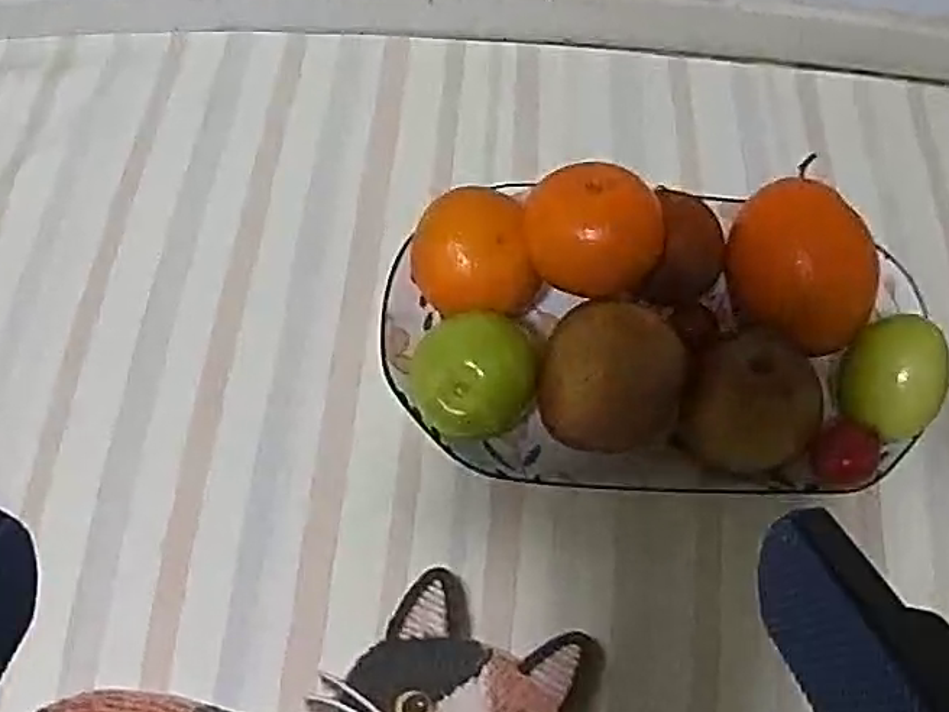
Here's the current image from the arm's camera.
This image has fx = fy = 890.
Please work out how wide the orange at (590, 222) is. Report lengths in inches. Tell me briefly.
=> The breadth of the orange at (590, 222) is about 2.4 in.
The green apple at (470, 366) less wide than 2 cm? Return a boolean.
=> false
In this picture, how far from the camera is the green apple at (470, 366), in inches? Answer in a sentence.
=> The distance between the lens and the green apple at (470, 366) is 13.9 in.
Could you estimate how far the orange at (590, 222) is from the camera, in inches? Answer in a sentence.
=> Relative to the camera, the orange at (590, 222) sits at a depth of 14.1 in.
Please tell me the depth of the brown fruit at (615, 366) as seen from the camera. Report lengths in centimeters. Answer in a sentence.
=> From the lens, the brown fruit at (615, 366) is about 34.4 cm away.
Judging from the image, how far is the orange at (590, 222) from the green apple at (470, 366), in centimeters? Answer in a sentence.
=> The segment joining the orange at (590, 222) and the green apple at (470, 366) has a length of 7.7 cm.
